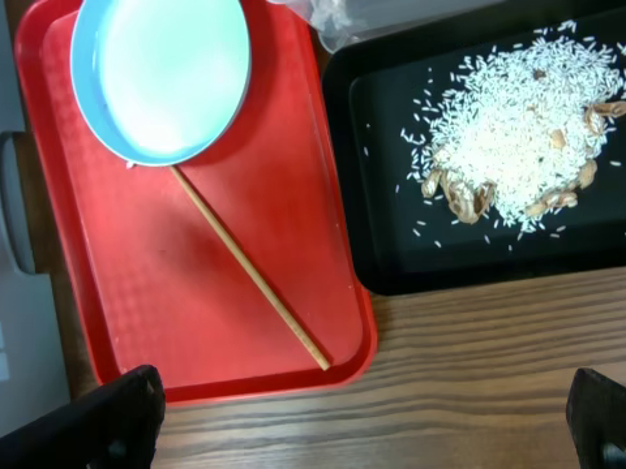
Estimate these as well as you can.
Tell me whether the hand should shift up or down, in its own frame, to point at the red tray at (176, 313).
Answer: down
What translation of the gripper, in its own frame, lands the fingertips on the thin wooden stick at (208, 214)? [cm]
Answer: 15 to the left, 7 down, 29 forward
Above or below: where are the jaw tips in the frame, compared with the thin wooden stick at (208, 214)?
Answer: below
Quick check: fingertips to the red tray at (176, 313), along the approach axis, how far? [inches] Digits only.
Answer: 11
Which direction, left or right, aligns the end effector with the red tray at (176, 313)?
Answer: left
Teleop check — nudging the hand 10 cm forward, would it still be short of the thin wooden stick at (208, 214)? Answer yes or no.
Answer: yes
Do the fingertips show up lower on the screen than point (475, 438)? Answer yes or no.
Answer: no
